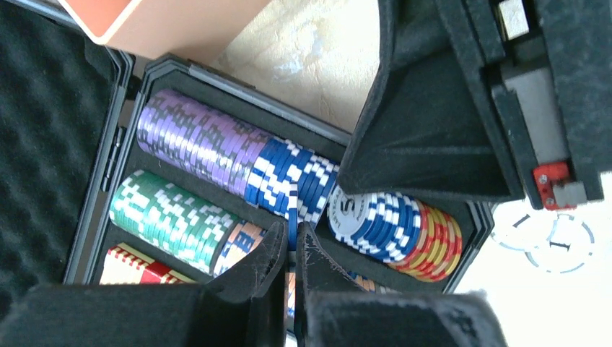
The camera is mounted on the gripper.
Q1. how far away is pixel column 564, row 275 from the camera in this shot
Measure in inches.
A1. The depth is 8.1in.

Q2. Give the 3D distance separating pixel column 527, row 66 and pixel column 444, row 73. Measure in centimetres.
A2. 2.5cm or so.

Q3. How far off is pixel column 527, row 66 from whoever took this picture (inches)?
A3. Roughly 2.8in.

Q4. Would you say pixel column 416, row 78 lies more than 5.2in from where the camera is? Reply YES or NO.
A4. NO

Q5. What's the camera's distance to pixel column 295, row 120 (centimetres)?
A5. Maybe 16.5cm.

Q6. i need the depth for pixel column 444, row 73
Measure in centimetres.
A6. I'd estimate 9.5cm.

